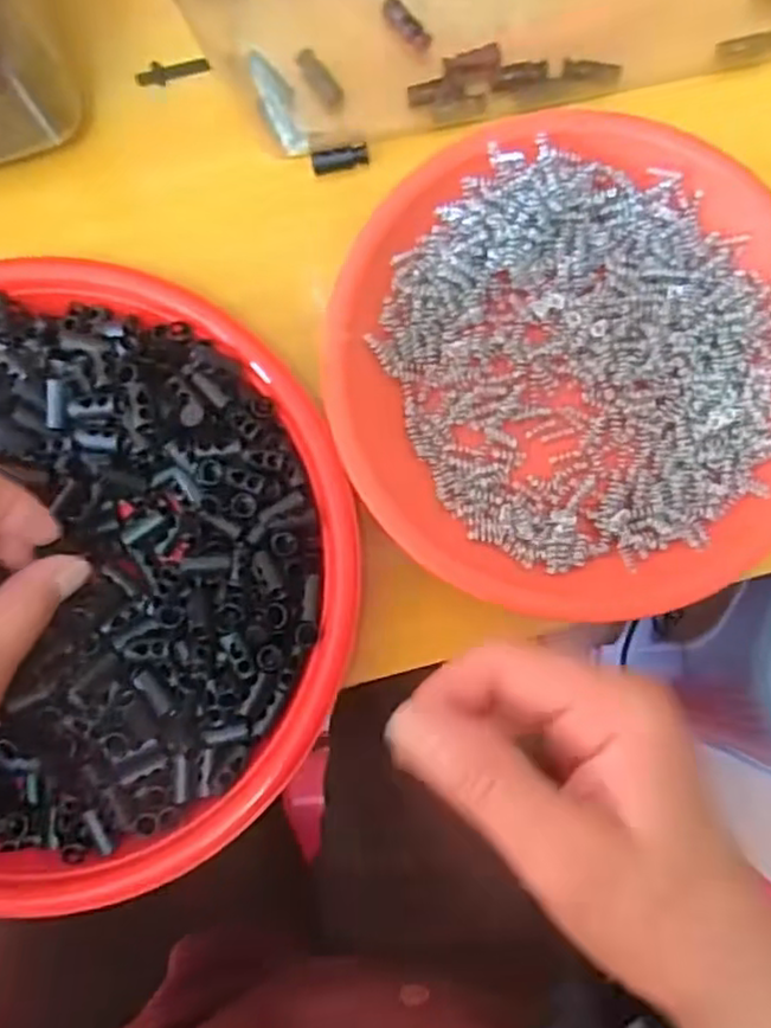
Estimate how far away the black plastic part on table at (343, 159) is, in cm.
34.0
